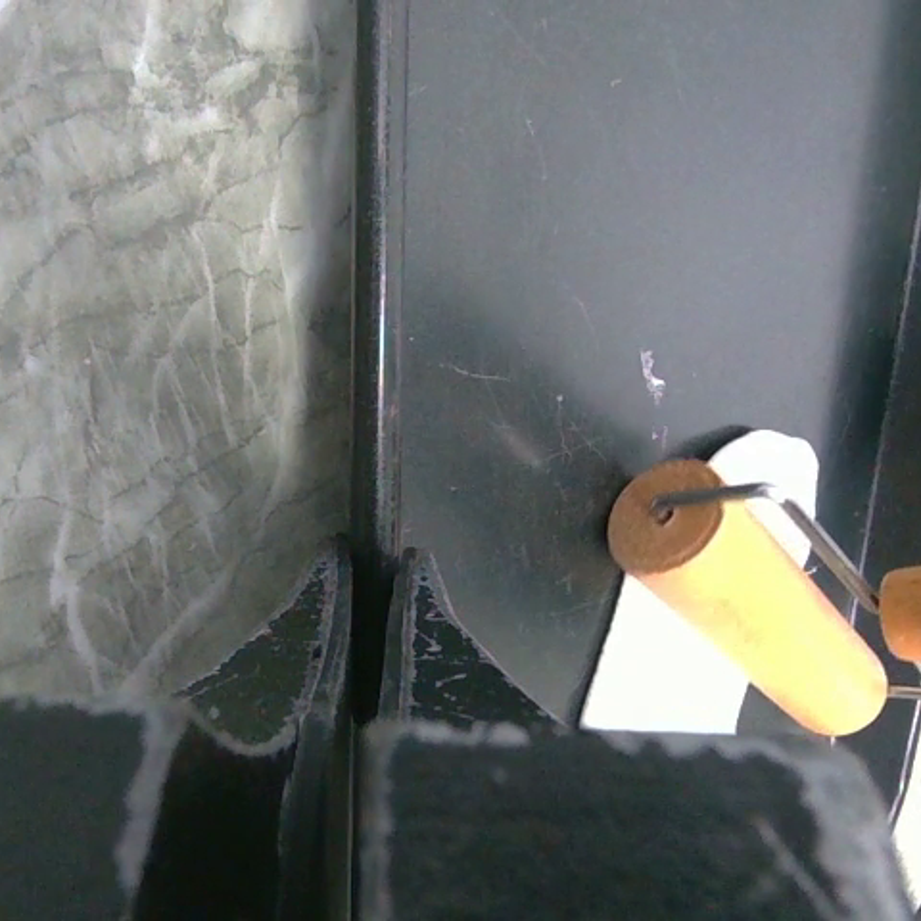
Question: Stitching this image onto the left end of a panorama, would the black tray at (x=707, y=183) sit nearer the stitch line than the far edge?
Answer: Yes

Question: If the wooden roller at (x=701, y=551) were dragged vertically to the bottom of the photo, would the bottom-left quarter contain it?
Answer: No

